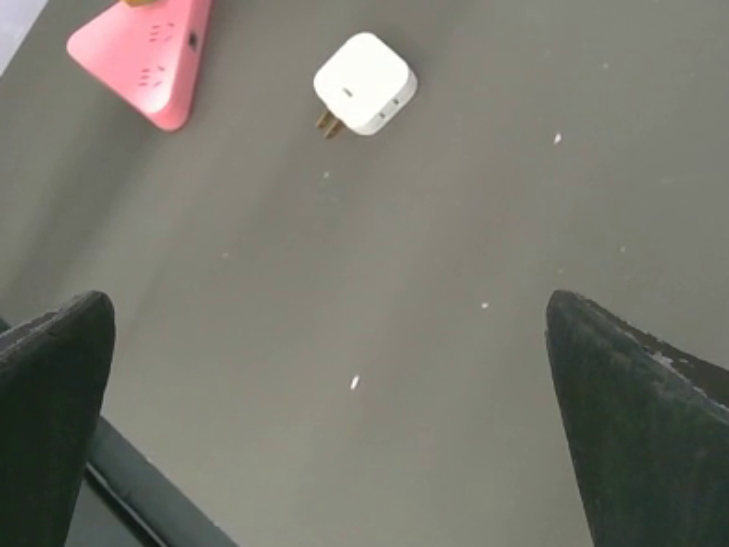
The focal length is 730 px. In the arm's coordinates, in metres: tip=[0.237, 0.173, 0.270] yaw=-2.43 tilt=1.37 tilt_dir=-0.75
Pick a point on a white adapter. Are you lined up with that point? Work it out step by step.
White adapter: pixel (366, 82)
Where the gripper would land if lowered straight down: (580, 462)
Error right in the picture ≈ -0.101 m
Error up in the picture ≈ 0.247 m
Picture right, in the arm's axes = (cos(yaw), sin(yaw)) = (cos(-2.43), sin(-2.43)) = (-0.757, -0.653)
Picture up, in the arm's axes = (-sin(yaw), cos(yaw)) = (0.653, -0.757)
Move = error right * picture right + error up * picture up = -0.101 * (-0.757, -0.653) + 0.247 * (0.653, -0.757) = (0.238, -0.121) m
Goal = tip + move = (0.237, 0.173) + (0.238, -0.121) = (0.475, 0.052) m
Length of the move = sqrt(0.238^2 + (-0.121)^2) = 0.267 m
Lined up (within 0.02 m)? 0.267 >= 0.02, so no
